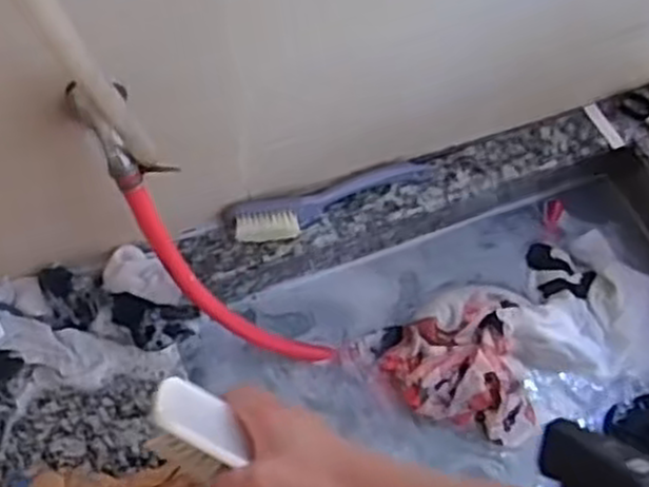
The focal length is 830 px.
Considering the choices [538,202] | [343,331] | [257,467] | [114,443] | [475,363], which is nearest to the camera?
[257,467]

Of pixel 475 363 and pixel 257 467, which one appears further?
pixel 475 363

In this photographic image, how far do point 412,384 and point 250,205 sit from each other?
0.257m

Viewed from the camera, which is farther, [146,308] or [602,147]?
[602,147]

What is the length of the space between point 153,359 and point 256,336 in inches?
4.87

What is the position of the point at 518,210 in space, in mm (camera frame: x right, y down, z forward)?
(234, -40, 1017)

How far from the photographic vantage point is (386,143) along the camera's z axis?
87.8cm

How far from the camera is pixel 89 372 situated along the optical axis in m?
0.757

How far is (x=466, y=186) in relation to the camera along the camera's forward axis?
0.882 m

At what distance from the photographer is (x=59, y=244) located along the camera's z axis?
2.566 ft

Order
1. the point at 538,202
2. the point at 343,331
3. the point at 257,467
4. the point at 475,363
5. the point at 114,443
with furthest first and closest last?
the point at 538,202, the point at 343,331, the point at 475,363, the point at 114,443, the point at 257,467

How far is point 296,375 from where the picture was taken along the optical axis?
0.907 metres

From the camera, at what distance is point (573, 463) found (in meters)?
0.473

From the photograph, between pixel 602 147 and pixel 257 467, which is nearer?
pixel 257 467

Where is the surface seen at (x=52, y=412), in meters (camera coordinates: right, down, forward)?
(-0.250, 0.156, 0.744)

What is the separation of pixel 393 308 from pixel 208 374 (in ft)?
0.737

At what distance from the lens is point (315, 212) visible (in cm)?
85.8

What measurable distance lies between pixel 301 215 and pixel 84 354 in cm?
25.8

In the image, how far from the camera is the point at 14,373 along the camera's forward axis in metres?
0.746

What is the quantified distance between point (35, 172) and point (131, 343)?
18.4cm

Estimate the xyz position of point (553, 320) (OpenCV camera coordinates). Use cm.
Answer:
(23.9, 8.1, 88.4)

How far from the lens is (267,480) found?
0.557 metres

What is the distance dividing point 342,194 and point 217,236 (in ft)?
0.456
